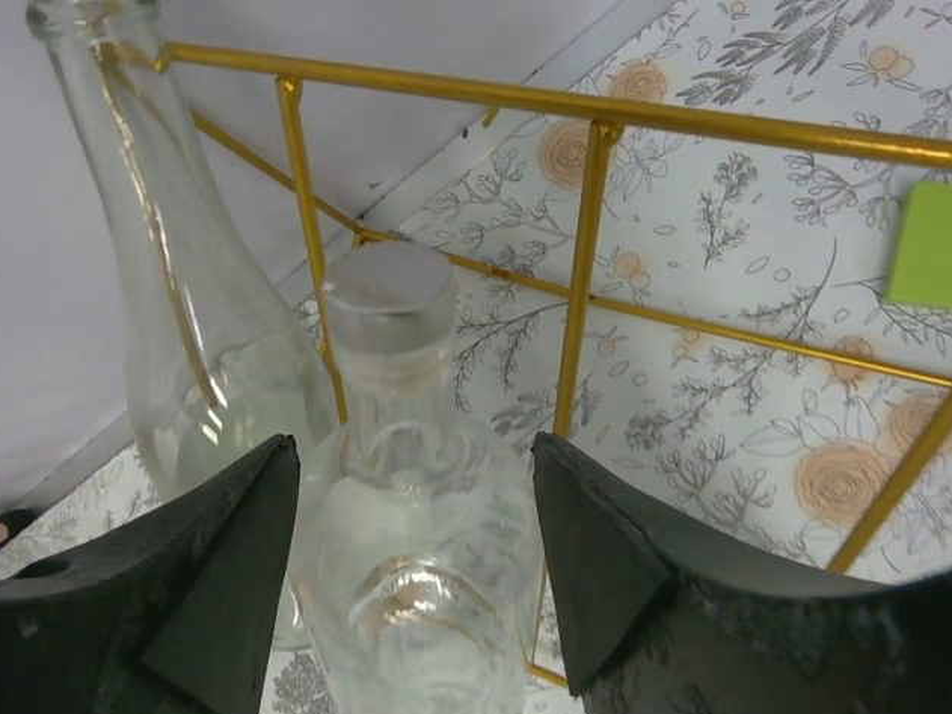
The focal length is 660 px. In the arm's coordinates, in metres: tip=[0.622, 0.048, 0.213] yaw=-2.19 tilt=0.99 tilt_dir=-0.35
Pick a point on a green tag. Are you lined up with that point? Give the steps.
Green tag: at (936, 242)
Spot straight below the gripper: (490, 439)
Gap right in the image ≈ 0.156 m
Gap up in the image ≈ 0.078 m
Image right, in the arm's axes = (cos(yaw), sin(yaw)) = (cos(-2.19), sin(-2.19)) = (-0.580, -0.814)
Image up, in the arm's axes = (-sin(yaw), cos(yaw)) = (0.814, -0.580)
Move = gap right × image right + gap up × image up = 0.156 × (-0.580, -0.814) + 0.078 × (0.814, -0.580) = (-0.027, -0.172) m
Target = tip + move = (0.622, 0.048) + (-0.027, -0.172) = (0.595, -0.124) m
Distance to move = √((-0.027)² + (-0.172)²) = 0.174 m
Lined up (within 0.02 m)? 0.174 ≥ 0.02, so no
